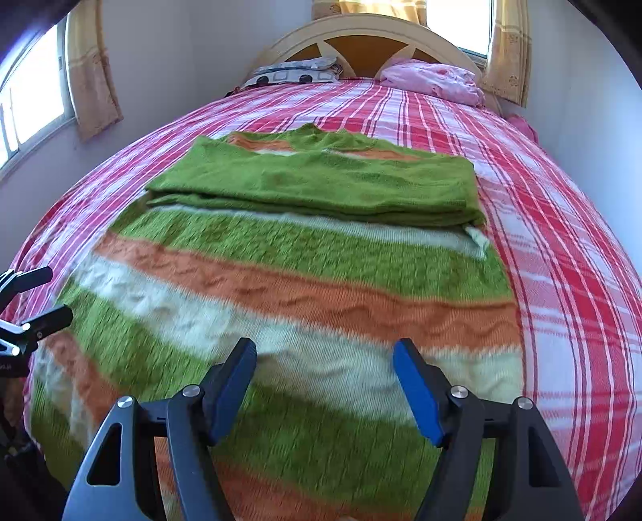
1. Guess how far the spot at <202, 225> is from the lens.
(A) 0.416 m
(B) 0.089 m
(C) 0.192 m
C
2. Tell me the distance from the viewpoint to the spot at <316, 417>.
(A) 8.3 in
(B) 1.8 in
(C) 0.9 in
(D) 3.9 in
D
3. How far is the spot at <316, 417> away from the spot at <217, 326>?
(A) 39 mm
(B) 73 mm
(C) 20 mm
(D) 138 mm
B
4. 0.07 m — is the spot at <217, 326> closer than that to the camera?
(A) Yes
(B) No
B
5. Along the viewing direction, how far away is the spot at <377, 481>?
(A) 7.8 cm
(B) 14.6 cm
A
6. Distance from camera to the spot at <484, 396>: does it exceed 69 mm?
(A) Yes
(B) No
A
